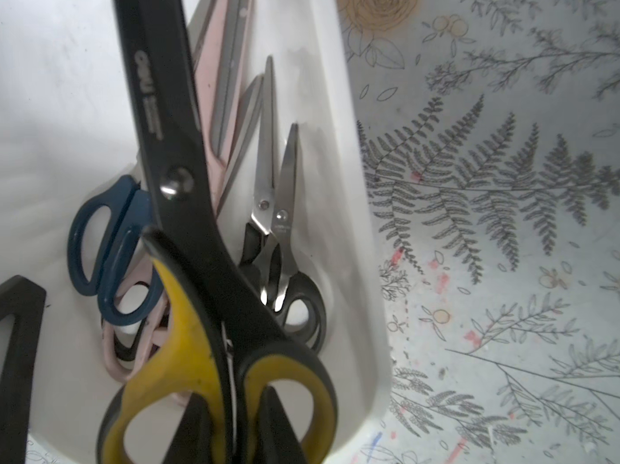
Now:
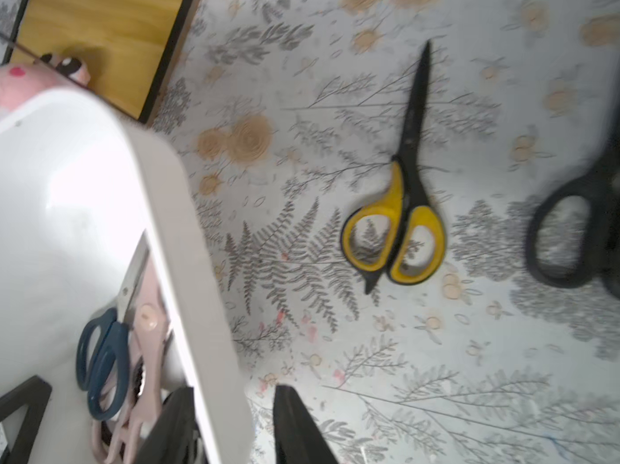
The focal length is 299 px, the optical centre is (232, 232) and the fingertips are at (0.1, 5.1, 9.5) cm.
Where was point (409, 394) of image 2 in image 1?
[573, 369]
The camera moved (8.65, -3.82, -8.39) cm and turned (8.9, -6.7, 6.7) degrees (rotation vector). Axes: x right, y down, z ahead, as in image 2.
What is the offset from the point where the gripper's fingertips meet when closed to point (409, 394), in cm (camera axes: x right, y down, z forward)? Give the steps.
In image 1: (573, 369)
Lens distortion: small
Without the rotation = (573, 369) rotated by (-8.9, 6.7, -6.7) degrees = (726, 405)
Parallax in x = 726 − 409 = 317 px
Pixels from centre = 726 − 232 = 494 px
Depth = (focal length × move right − pixels from centre × move ahead) / parallax = (299 × 8.65 − 494 × (-8.39)) / 317 = (2586.35 − (-4144.66)) / 317 = 6731.01 / 317 = 21.2 cm
Right of the camera ≈ 12.6 cm
Down from the camera ≈ 10.8 cm
From the fingertips = (right, down, depth) − fingertips = (12.6, 10.8, 21.2) − (0.1, 5.1, 9.5) = (12.5, 5.7, 11.7) cm
If I closed now, would that point be between the fingertips? no
